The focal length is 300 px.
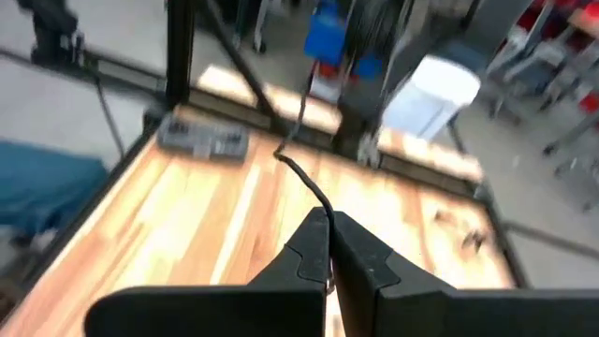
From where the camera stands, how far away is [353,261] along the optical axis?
0.074 m

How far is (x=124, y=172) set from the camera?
47.5 centimetres

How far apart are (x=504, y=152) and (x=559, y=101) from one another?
1708mm

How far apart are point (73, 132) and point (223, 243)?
136.9cm

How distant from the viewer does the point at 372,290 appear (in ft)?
0.203

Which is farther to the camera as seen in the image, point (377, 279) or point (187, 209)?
point (187, 209)

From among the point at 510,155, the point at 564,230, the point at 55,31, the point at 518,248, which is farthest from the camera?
the point at 510,155

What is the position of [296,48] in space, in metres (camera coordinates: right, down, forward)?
(-0.042, -1.064, 2.642)

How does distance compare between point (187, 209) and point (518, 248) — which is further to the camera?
point (518, 248)

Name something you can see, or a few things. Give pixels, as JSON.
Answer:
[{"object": "cord", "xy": [307, 179]}]

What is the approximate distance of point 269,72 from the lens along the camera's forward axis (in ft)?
7.331

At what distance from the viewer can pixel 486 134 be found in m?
2.741

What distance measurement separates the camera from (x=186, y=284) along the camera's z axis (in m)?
0.410

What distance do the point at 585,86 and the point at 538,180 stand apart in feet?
4.408

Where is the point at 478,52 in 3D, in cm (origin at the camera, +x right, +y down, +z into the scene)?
(148.7, -98.0, 251.4)

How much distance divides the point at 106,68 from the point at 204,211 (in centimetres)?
38.5

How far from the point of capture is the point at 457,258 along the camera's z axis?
56.8 cm

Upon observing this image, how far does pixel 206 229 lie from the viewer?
452 millimetres
